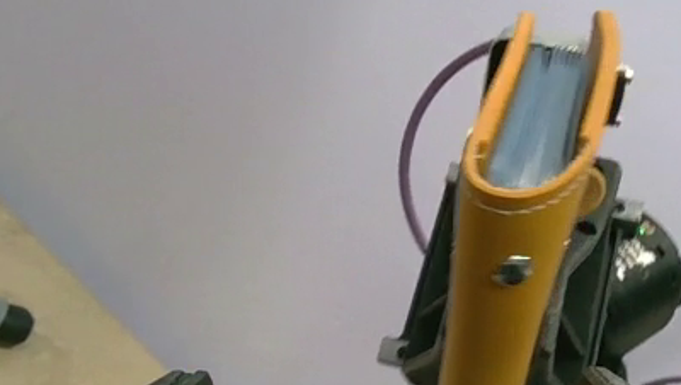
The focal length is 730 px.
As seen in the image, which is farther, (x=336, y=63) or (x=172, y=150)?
(x=172, y=150)

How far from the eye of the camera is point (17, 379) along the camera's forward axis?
70.3 centimetres

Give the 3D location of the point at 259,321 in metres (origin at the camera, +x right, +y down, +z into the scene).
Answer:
(-0.091, 0.149, 0.854)

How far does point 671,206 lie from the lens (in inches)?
29.49

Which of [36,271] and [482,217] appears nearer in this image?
[482,217]

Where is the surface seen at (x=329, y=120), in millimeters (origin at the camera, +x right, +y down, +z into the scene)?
(-9, -78, 825)

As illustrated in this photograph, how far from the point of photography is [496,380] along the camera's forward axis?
0.444ft

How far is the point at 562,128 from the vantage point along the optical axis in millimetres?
123

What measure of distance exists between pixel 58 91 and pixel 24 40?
0.246ft

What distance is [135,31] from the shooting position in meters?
0.894

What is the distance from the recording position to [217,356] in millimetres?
870

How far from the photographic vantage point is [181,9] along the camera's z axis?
34.45 inches

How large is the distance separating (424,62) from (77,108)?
1.376ft

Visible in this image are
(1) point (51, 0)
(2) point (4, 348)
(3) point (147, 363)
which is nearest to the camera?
(2) point (4, 348)

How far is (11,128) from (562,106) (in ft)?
3.040

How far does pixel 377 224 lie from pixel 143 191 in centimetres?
28.3

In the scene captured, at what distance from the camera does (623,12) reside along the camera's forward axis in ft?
2.456

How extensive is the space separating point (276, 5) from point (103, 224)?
0.330m

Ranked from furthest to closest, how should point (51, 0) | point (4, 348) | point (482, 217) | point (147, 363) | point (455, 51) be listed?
point (51, 0) > point (147, 363) > point (455, 51) > point (4, 348) > point (482, 217)

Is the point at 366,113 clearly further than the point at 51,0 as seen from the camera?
No

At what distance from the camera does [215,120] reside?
865 millimetres

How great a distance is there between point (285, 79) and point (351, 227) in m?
0.179

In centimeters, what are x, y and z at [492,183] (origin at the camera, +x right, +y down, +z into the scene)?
(2.4, -0.1, 11.2)
